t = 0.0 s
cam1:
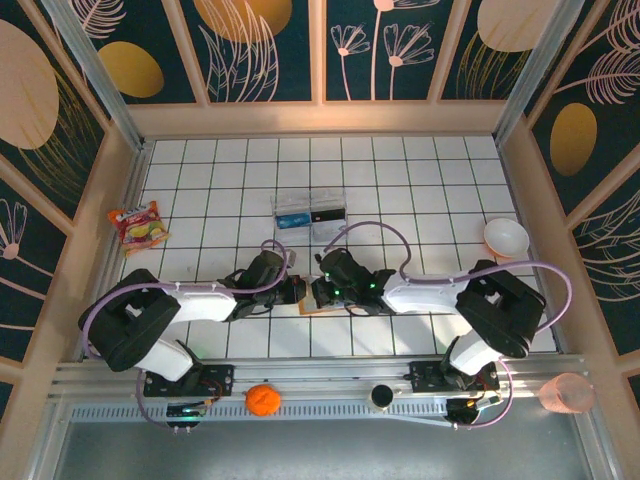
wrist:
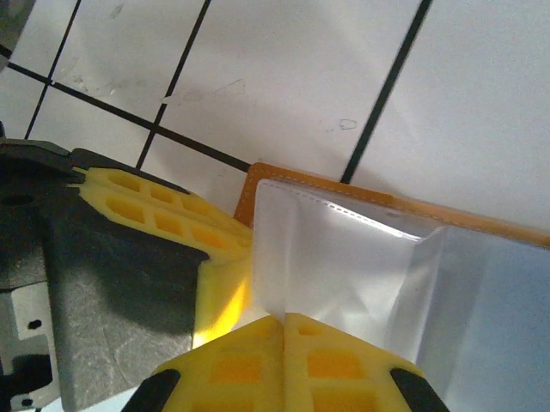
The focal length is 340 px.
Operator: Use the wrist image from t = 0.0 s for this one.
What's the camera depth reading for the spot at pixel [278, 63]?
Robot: Roughly 0.143 m.
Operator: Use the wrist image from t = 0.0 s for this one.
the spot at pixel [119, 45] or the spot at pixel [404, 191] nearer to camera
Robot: The spot at pixel [404, 191].
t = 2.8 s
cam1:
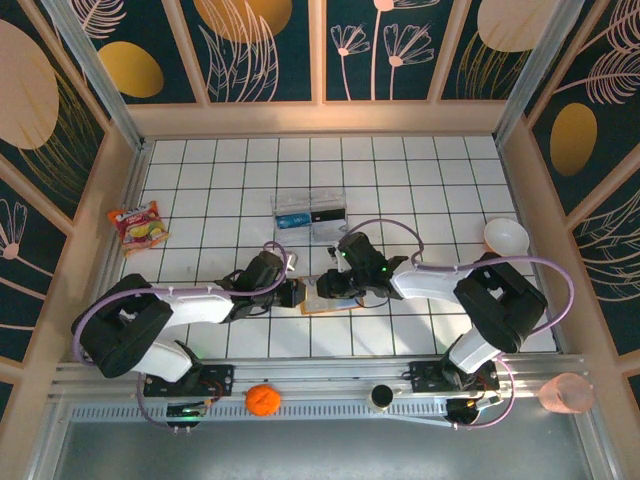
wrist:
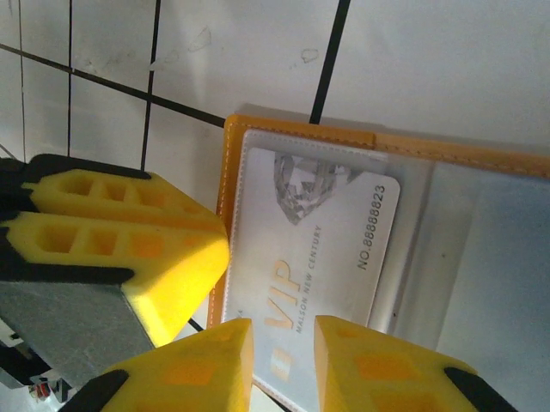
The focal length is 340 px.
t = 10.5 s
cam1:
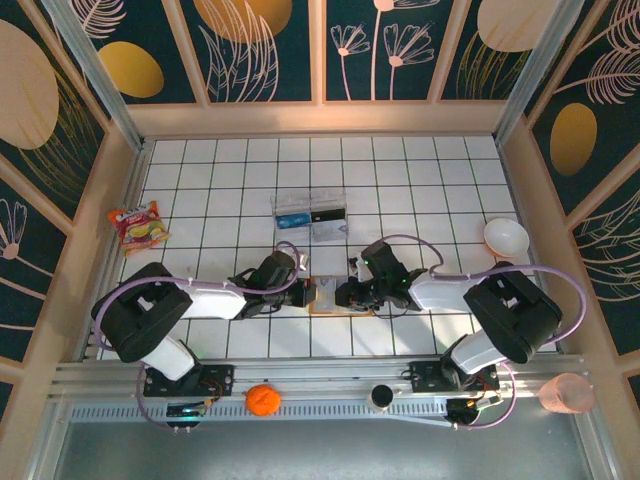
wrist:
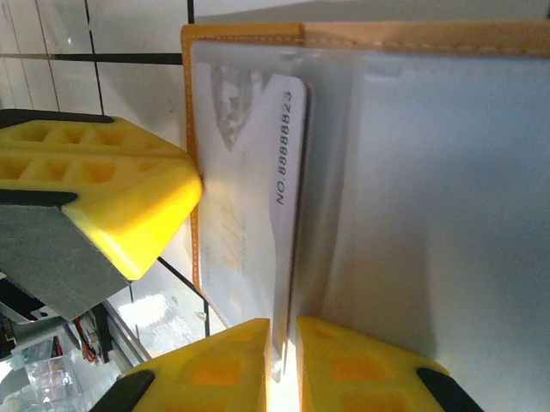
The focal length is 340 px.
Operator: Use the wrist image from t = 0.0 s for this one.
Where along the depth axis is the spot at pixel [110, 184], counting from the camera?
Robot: Roughly 0.098 m.
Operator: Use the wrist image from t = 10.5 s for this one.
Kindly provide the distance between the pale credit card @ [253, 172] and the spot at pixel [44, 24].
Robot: Roughly 0.238 m.
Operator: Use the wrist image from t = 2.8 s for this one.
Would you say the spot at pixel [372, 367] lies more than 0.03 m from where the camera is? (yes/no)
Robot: Yes.
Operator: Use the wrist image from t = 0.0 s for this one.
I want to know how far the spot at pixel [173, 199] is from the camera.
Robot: Roughly 0.113 m.
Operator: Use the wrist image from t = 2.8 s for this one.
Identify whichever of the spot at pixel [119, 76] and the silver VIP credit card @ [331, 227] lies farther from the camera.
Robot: The spot at pixel [119, 76].
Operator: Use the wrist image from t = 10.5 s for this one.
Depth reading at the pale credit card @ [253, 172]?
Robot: Roughly 0.093 m.
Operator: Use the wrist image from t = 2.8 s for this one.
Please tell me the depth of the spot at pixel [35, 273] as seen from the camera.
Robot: Roughly 0.084 m.
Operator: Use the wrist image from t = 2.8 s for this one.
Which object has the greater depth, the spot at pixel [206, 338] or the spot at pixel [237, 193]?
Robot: The spot at pixel [237, 193].
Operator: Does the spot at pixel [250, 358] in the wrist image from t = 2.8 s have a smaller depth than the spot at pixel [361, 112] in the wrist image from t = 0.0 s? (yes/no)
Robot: Yes.
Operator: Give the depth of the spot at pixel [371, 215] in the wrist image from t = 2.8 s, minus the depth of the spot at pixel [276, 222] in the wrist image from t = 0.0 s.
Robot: -0.035 m.
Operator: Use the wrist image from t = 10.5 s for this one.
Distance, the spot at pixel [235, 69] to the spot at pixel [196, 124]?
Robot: Roughly 0.029 m.
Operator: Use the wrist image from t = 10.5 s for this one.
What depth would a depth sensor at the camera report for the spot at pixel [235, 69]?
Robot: Roughly 0.090 m.
